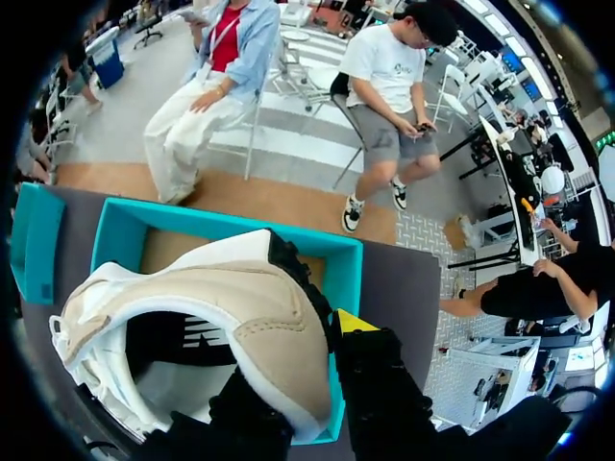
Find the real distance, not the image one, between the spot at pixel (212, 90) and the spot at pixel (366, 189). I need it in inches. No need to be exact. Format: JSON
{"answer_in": 35}
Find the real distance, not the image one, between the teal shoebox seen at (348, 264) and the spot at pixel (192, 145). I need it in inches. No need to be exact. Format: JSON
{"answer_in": 31}
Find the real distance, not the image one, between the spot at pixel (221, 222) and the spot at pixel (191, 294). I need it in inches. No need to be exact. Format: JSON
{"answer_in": 7}
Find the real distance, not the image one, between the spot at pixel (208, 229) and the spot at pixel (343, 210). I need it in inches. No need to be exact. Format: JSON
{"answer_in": 43}
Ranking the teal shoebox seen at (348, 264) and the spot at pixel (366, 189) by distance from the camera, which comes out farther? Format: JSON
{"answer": "spot at pixel (366, 189)"}
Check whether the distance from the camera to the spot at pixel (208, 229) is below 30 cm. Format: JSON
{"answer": true}
